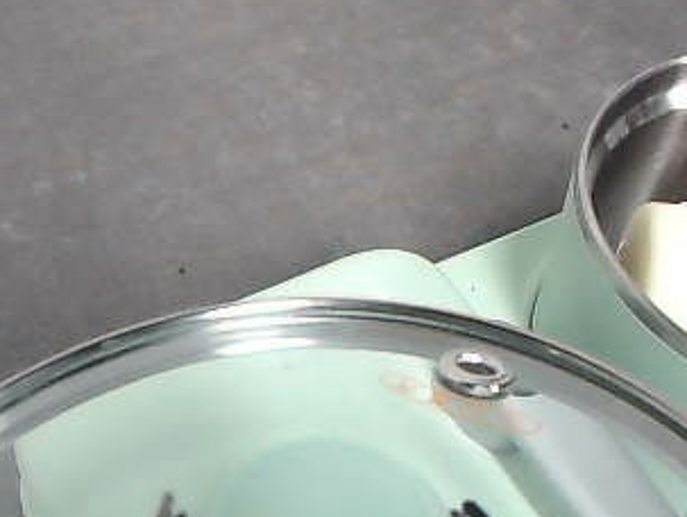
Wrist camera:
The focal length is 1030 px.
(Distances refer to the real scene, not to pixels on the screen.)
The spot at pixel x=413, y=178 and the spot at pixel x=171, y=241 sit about 12.8 centimeters from each other.
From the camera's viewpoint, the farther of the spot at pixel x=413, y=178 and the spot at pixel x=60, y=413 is the spot at pixel x=413, y=178.
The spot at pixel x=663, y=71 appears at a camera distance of 35.8 centimeters.
